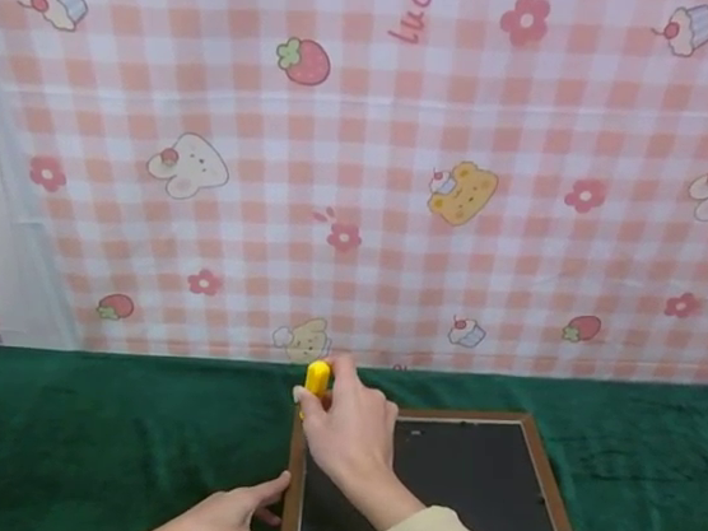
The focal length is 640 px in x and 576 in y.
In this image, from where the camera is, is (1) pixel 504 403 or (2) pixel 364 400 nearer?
(2) pixel 364 400

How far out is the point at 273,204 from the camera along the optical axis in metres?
0.639

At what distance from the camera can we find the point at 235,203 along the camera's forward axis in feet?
2.096

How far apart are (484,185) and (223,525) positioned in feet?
1.318

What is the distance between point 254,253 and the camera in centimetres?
66.7

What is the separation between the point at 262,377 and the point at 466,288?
249 millimetres

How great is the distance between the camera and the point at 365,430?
445mm

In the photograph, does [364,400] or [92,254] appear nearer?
[364,400]

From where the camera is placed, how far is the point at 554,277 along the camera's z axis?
66.2cm

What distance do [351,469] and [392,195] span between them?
12.04 inches

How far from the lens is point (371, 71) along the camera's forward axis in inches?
22.51

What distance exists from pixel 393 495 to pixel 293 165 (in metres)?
0.358

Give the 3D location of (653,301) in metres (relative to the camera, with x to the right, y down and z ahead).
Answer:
(0.318, 0.043, 0.673)

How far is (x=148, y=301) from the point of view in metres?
0.694

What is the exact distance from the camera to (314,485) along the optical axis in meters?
0.553

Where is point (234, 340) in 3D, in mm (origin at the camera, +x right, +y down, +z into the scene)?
(-137, 95, 720)

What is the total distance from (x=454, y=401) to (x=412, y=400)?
0.148 ft

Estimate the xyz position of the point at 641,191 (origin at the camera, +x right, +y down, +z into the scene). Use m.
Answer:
(0.272, -0.077, 0.614)

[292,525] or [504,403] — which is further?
[504,403]

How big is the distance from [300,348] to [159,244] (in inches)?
7.81

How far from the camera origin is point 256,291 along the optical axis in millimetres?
688
